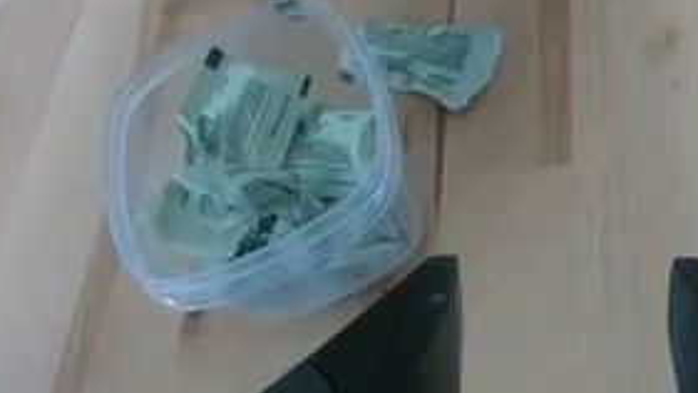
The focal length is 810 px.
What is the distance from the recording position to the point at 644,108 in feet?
0.81

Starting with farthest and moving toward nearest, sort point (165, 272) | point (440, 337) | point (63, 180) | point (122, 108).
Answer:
point (63, 180), point (122, 108), point (165, 272), point (440, 337)

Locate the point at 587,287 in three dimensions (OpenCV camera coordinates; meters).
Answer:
(0.070, 0.027, 0.231)

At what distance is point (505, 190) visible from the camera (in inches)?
10.04

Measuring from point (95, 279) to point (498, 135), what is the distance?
15.1 cm

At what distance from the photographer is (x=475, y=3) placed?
29.4cm

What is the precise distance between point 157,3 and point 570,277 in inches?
8.69

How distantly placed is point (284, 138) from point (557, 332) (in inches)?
3.77

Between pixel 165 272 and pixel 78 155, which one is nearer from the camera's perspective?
pixel 165 272

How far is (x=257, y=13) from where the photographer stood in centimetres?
26.1

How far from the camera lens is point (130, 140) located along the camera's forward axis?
25.3cm

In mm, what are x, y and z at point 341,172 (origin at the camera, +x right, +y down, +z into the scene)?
(-1, -7, 225)

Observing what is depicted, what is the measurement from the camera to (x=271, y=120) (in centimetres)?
23.5

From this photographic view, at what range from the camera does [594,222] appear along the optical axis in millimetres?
238

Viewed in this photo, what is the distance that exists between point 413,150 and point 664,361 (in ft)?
0.36

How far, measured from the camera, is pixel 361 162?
8.80 inches

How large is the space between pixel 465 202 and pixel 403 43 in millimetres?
64

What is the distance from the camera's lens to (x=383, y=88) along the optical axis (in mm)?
226

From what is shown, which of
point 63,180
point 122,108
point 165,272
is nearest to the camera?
point 165,272

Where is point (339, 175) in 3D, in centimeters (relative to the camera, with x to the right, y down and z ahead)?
(-0.2, -0.6, 22.6)

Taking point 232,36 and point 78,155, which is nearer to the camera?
point 232,36

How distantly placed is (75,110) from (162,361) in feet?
0.41
